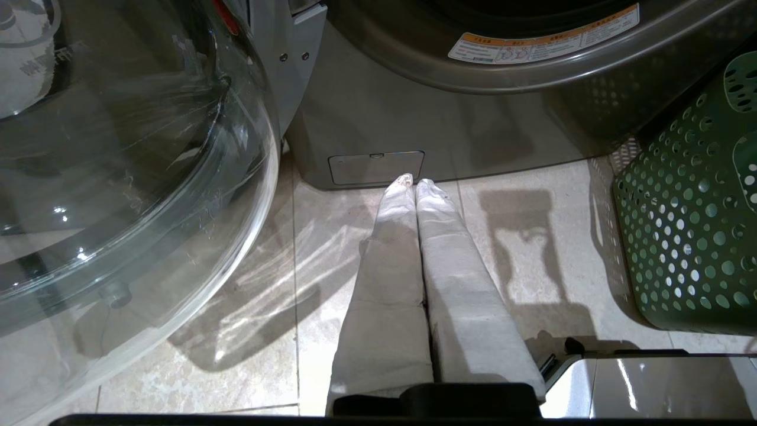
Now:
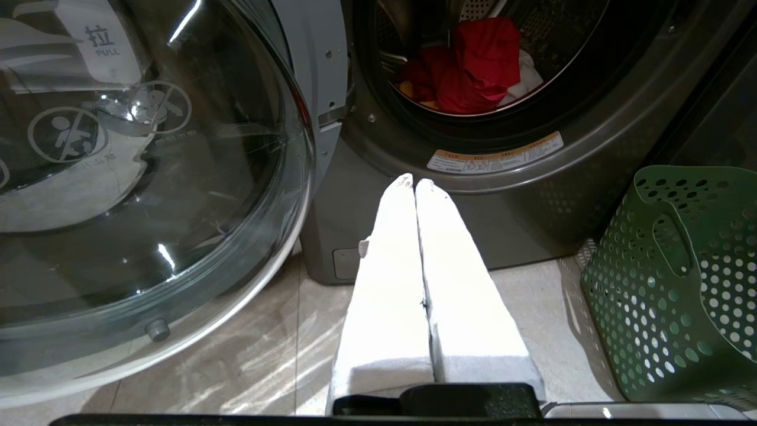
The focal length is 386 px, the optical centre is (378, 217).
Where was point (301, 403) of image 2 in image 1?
[303, 317]
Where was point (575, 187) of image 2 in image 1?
[636, 81]
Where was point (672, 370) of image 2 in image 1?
[707, 306]
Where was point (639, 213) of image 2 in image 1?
[718, 122]
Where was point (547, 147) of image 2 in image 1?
[615, 26]
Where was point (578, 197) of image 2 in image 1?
[635, 92]
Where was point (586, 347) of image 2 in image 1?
[606, 260]
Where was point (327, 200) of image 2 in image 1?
[316, 102]
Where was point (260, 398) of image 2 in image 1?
[260, 313]
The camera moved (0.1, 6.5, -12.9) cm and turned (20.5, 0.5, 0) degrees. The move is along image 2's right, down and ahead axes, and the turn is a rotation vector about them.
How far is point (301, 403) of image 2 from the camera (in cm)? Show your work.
Same point in image 1: (303, 317)
Lens distortion: small
Without the rotation = (303, 317) rotated by (-20.5, -0.5, 0) degrees = (285, 488)
Disparity in y = 488 - 403 = 85 px
Pixels from centre = 488 - 217 = 271 px
Depth = (focal length * move down - pixels from centre * move ahead) / disparity = (386 * 6.5 - 271 * (-12.9)) / 85 = (2509 - (-3495.9)) / 85 = 6004.9 / 85 = 70.6 cm
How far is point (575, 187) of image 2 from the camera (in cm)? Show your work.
Same point in image 1: (636, 81)
Lens distortion: small
Without the rotation = (636, 81) rotated by (-20.5, -0.5, 0) degrees = (617, 225)
Disparity in x = 617 - 575 = 42 px
Pixels from centre = 617 - 378 = 239 px
Depth = (focal length * move right - pixels from centre * move ahead) / disparity = (386 * 0.1 - 239 * (-12.9)) / 42 = (38.6 - (-3083.1)) / 42 = 3121.7 / 42 = 74.3 cm
